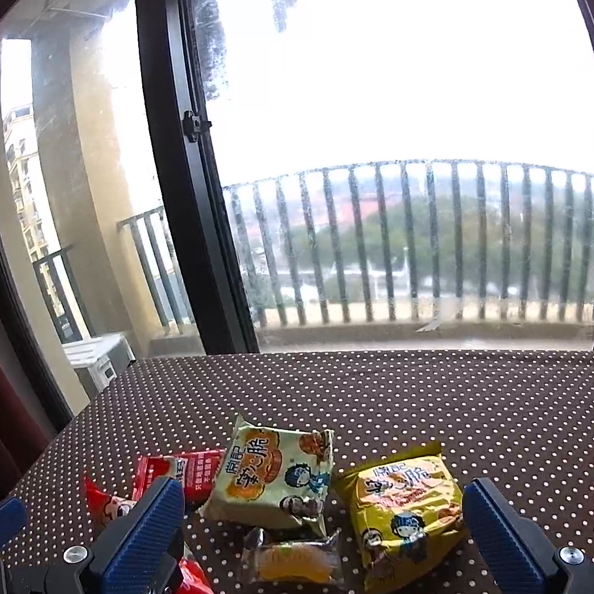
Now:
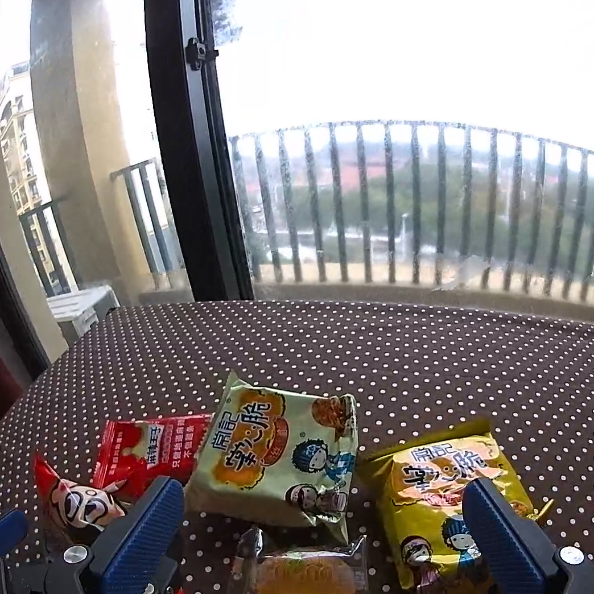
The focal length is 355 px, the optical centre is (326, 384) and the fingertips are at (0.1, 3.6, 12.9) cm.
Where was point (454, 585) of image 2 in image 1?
[398, 562]
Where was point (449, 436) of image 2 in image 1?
[405, 457]
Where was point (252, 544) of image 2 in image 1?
[255, 539]
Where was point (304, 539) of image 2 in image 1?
[294, 538]
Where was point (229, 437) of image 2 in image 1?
[238, 464]
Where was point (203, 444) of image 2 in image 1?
[219, 470]
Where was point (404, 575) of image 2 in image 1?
[365, 557]
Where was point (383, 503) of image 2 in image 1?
[351, 508]
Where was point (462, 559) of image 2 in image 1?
[404, 543]
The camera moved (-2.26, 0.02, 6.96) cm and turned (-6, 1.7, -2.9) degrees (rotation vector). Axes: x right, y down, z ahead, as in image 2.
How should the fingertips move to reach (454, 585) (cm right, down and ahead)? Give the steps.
Same point in image 1: (398, 562)
Lens distortion: too large to triangulate
Estimated depth ≈ 12.2 cm
Right of the camera ≈ 5.3 cm
Down from the camera ≈ 8.3 cm
From the fingertips = (right, down, depth) − fingertips = (5.3, 8.3, 12.2) − (0.1, 3.6, 12.9) = (5.2, 4.7, -0.7) cm
Would the fingertips close on that exact spot? no
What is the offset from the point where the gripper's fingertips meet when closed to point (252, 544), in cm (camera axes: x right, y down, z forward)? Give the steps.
Same point in image 1: (255, 539)
Lens distortion: noticeable, but triangulation still works here
Corrected for the turn = (255, 539) rotated by (6, -1.7, 2.9) degrees = (240, 494)
Parallax in y = 494 − 544 = -50 px
Pixels from centre = 494 − 384 = 110 px
Depth = (focal length × move down − pixels from centre × move ahead) ÷ parallax = (355 × 0.02 − 110 × 6.96) ÷ (-50) = (7.1 − 765.6) ÷ (-50) = -758.5 ÷ (-50) = 15.2 cm
Right of the camera ≈ -3.5 cm
Down from the camera ≈ 7.5 cm
From the fingertips = (right, down, depth) − fingertips = (-3.5, 7.5, 15.2) − (0.1, 3.6, 12.9) = (-3.6, 3.9, 2.3) cm
Would the fingertips close on that exact spot? no
